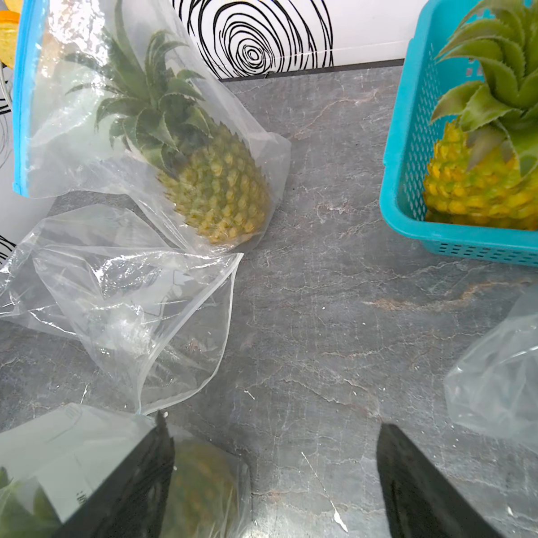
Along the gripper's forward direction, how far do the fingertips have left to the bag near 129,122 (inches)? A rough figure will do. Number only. 8
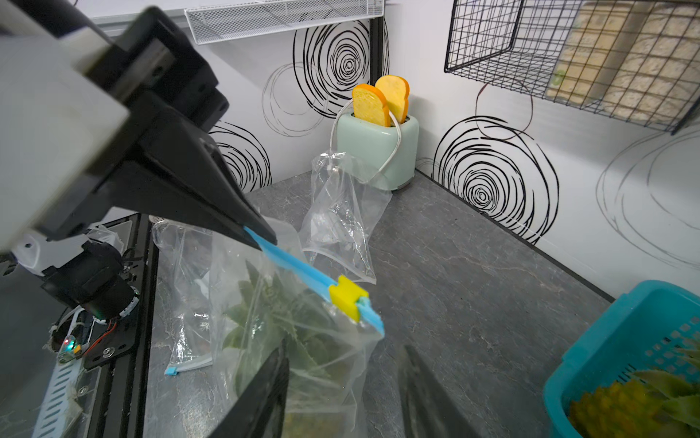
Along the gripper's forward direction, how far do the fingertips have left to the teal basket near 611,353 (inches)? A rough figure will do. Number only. 5
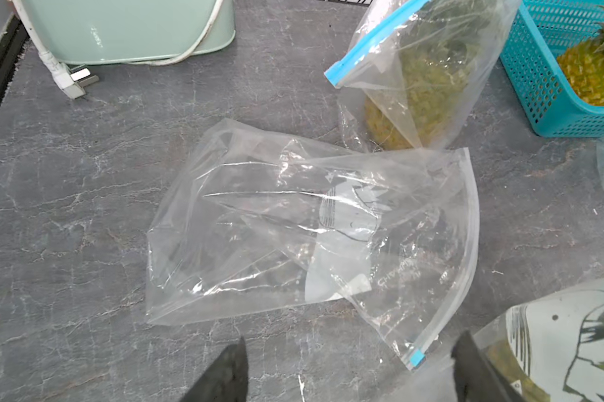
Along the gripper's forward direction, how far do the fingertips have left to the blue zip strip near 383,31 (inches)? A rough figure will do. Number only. 8
